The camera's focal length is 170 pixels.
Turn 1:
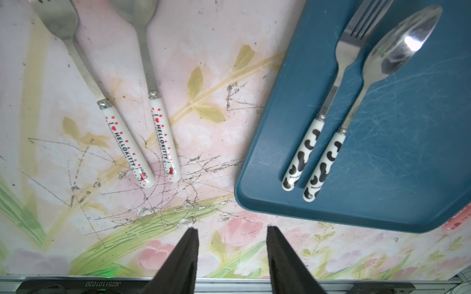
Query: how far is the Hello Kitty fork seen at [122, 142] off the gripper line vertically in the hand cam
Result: 2.5 centimetres up.
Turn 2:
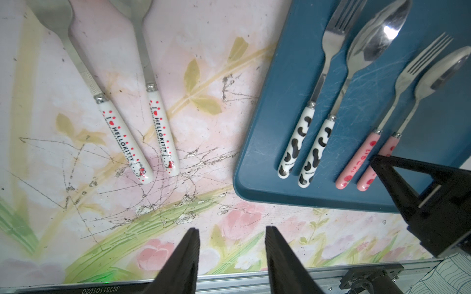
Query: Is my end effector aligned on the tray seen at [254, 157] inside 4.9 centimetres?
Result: Yes.
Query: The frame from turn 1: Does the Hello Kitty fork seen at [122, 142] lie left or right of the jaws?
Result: Left.
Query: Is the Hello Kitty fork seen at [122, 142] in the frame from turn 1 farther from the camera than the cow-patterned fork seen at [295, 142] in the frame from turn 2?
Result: No.
